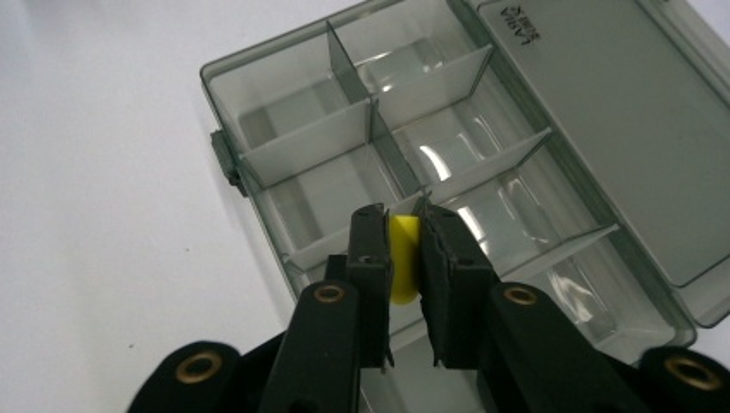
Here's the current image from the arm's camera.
Distance between the surface at column 632, row 262 and the surface at column 154, row 358 please
Tell me briefly.
Approximately 219 millimetres.
How far is the surface at column 19, row 64 located from the surface at column 565, row 193? Tell me briefly.
Close to 321 millimetres.
Depth to the surface at column 684, row 85, please. Tell me briefly.
It's about 210 millimetres away.
Estimate the camera's range to the surface at column 154, row 358. Tell me briefly.
I'd estimate 177 millimetres.
Depth check: is the surface at column 19, row 64 in front of the surface at column 632, row 262 from the camera's point of view? Write 1 for yes and 0 for no.
0
Depth reading at the surface at column 45, row 343? Tell me briefly.
Roughly 180 millimetres from the viewpoint.
Between the surface at column 615, row 274 and the surface at column 45, row 343, how far is it? Tell me briefly.
It's about 281 millimetres.
